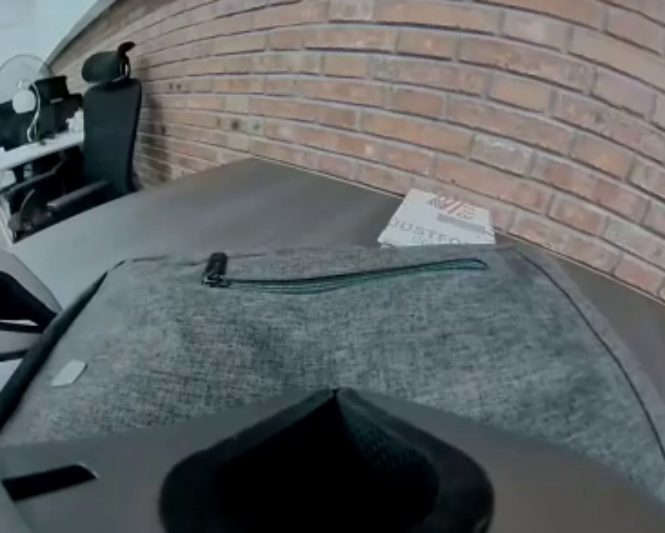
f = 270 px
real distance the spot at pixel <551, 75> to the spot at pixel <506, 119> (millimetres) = 113
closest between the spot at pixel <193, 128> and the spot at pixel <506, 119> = spot at pixel <506, 119>
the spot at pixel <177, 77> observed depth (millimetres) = 810
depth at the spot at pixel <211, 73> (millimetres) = 719
